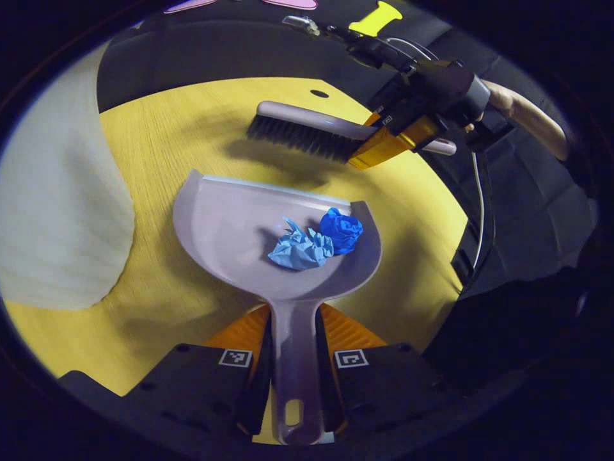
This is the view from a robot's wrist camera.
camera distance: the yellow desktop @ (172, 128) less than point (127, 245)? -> No.
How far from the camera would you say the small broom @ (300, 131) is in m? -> Approximately 0.222 m.
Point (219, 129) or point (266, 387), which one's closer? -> Looks like point (266, 387).
